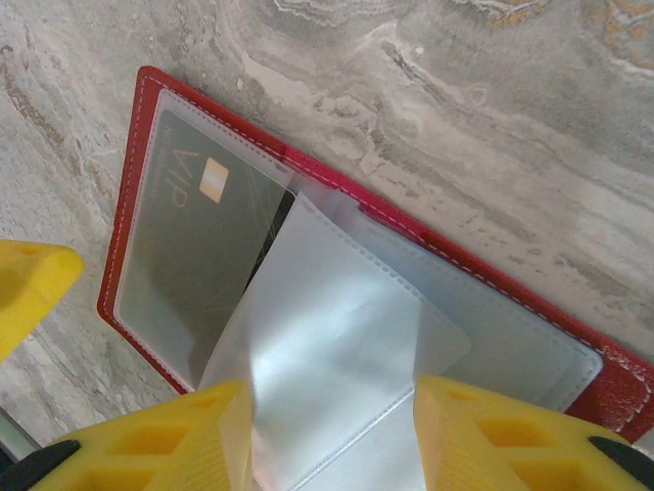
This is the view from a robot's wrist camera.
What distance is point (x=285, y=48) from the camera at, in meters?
About 0.107 meters.

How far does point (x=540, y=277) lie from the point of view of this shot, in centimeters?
About 8.6 centimeters.

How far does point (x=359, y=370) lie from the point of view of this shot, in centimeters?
About 10.2 centimeters.

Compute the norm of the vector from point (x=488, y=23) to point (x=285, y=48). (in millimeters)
About 52 millimeters.

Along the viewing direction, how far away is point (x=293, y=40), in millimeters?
About 105 millimeters.

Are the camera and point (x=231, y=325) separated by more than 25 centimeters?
No.

